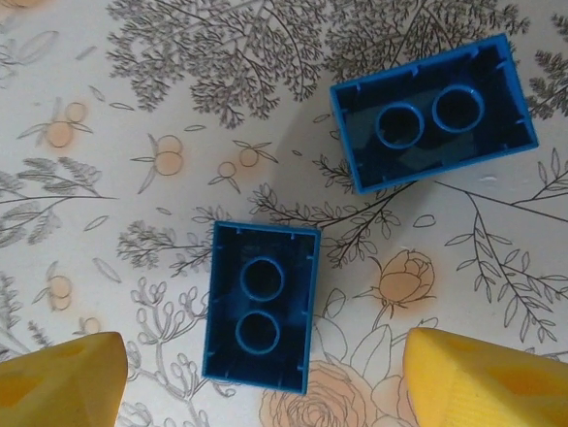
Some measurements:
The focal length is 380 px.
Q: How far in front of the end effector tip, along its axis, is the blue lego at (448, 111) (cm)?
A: 4.1 cm along the approach axis.
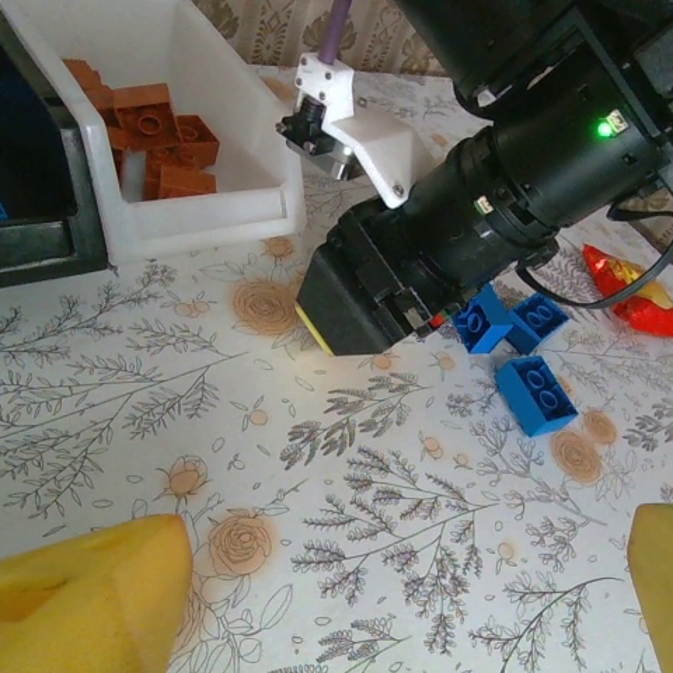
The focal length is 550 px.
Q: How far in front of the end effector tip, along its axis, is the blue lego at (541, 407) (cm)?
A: 22.2 cm along the approach axis.
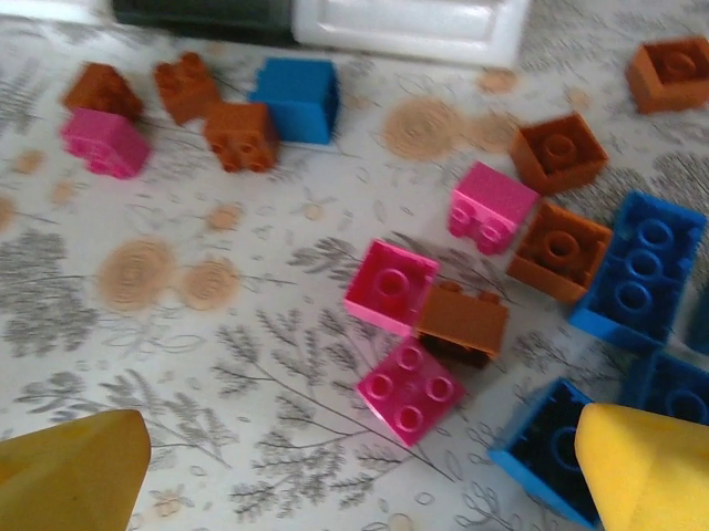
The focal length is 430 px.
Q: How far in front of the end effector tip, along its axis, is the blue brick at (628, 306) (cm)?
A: 8.5 cm along the approach axis.
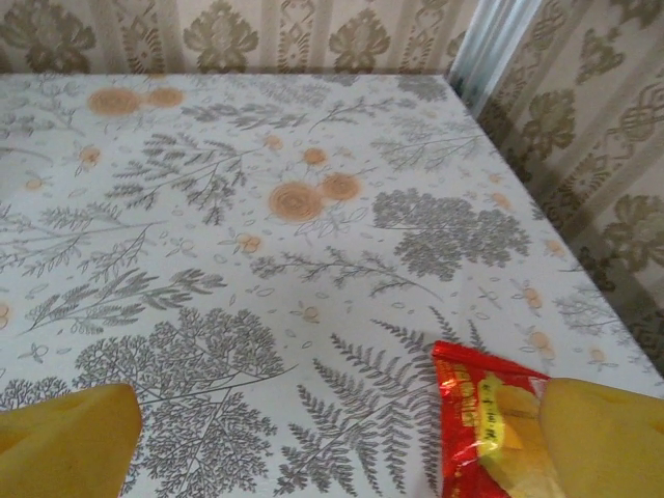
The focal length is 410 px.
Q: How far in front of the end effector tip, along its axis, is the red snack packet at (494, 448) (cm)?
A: 7.0 cm along the approach axis.
